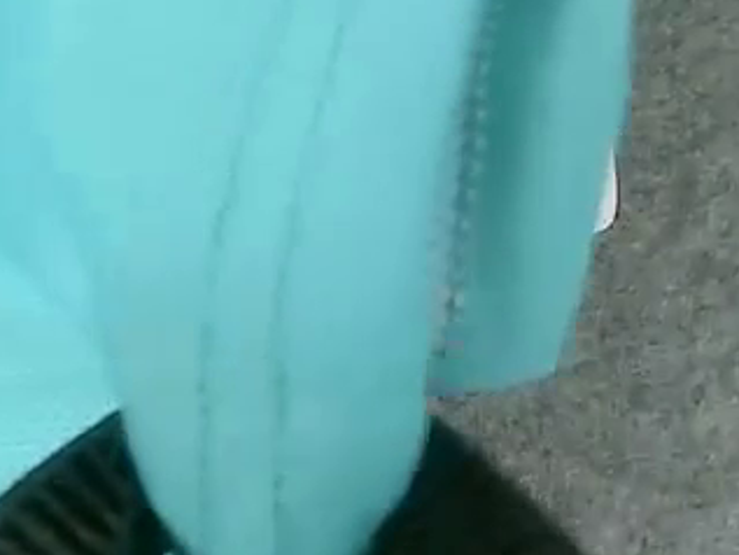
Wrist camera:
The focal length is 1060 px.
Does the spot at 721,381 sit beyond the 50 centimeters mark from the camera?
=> no
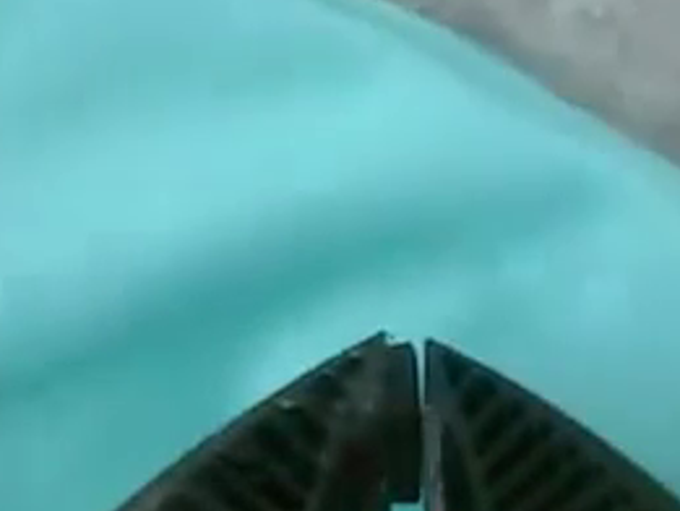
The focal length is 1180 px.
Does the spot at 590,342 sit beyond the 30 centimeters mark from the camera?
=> no
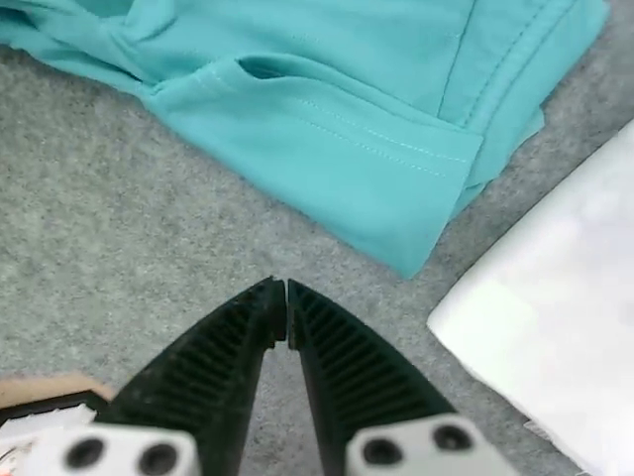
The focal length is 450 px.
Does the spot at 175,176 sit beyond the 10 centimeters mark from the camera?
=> yes
